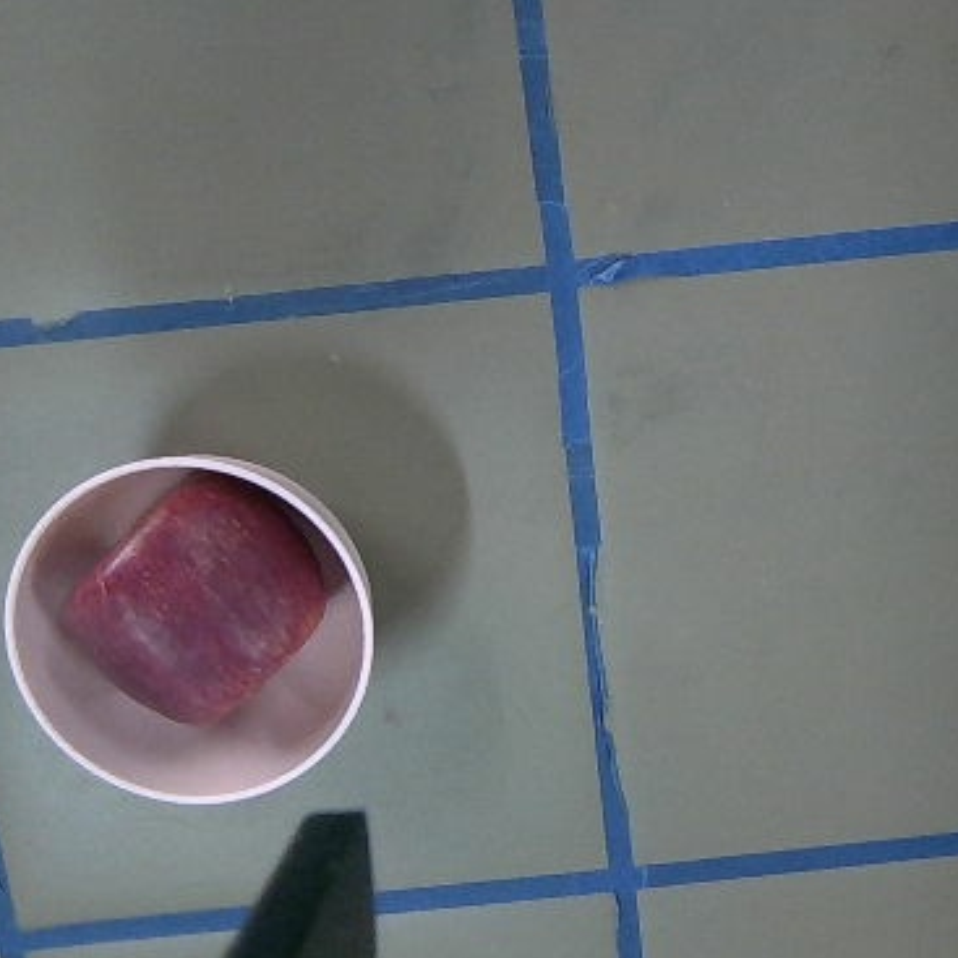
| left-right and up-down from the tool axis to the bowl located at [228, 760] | Left by 156 mm and down by 92 mm |
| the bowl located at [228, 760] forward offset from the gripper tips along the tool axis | 244 mm |
